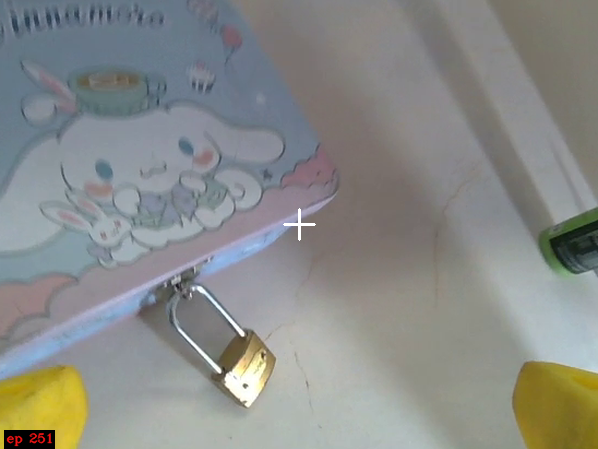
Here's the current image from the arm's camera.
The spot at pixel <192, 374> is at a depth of twenty-one centimetres.
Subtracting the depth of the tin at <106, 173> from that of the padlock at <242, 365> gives five centimetres.
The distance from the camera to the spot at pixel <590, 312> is forty centimetres.
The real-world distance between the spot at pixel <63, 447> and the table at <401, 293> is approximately twenty-five centimetres.
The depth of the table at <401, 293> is thirty centimetres.
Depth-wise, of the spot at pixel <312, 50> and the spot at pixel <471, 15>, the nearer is the spot at pixel <312, 50>.
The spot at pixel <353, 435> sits twenty-four centimetres from the camera.
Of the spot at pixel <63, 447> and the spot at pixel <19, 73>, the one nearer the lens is the spot at pixel <63, 447>.
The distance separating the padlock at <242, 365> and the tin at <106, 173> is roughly eleven centimetres.
